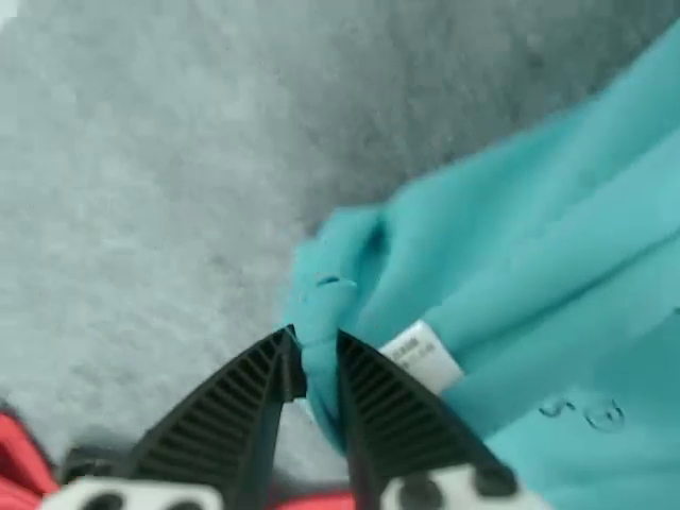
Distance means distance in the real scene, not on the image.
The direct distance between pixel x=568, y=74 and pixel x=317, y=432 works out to 175 mm.
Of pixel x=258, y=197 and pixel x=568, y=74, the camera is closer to pixel x=568, y=74.
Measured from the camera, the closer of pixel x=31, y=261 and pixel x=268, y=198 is pixel x=268, y=198.
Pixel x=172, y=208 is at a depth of 220 mm.
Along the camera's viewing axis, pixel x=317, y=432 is 211 mm out.
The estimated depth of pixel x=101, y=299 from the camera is 233 mm.
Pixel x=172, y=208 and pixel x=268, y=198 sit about 47 mm from each other.
